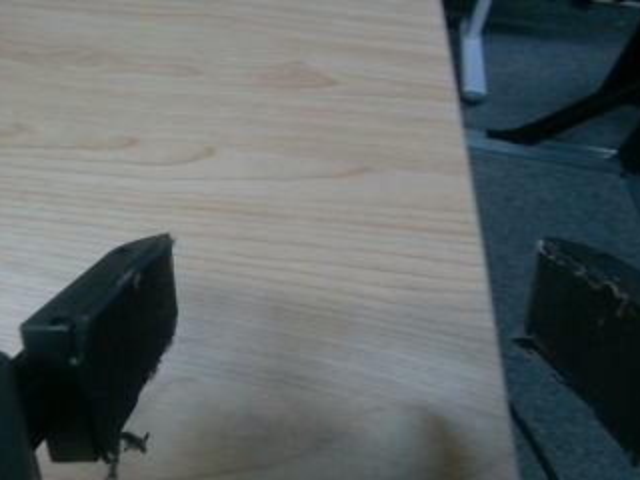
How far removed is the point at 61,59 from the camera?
21.2 cm

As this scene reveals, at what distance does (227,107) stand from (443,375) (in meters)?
0.15

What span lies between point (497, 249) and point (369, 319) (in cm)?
90.0

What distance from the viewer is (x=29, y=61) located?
209 millimetres

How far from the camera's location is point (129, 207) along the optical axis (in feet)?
0.51

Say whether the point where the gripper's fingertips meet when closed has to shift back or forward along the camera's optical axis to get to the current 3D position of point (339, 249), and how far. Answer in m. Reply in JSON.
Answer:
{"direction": "forward", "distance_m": 0.038}

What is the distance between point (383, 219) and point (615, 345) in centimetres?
9.6

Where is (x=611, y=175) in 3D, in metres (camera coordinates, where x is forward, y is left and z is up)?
(1.135, -0.748, 0.167)

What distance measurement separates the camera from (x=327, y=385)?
0.396ft

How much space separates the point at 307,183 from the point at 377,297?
5.6 centimetres

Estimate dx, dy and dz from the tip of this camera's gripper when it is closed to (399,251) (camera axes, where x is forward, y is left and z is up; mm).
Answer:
(40, -22, 5)

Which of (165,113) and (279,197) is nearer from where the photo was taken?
(279,197)

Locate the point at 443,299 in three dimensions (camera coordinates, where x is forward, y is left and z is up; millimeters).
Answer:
(142, -40, -19)

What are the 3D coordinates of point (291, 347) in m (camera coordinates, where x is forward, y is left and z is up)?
(0.127, 0.009, -0.031)

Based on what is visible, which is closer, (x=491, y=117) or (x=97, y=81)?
(x=97, y=81)

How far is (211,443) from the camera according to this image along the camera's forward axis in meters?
0.11

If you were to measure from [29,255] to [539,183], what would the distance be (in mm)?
1159

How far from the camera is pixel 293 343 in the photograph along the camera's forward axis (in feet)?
0.42

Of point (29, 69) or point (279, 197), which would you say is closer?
point (279, 197)

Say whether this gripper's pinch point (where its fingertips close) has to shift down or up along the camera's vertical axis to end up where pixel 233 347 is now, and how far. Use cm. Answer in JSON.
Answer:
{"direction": "down", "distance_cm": 2.3}

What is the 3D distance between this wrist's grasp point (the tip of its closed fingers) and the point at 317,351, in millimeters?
29

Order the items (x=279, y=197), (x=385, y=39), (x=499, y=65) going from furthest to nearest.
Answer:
(x=499, y=65), (x=385, y=39), (x=279, y=197)

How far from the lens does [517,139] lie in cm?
115.4

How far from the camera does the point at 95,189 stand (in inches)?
6.29

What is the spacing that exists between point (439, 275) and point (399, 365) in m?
0.04

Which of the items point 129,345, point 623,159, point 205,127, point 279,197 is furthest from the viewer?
point 623,159

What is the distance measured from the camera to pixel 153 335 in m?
0.08
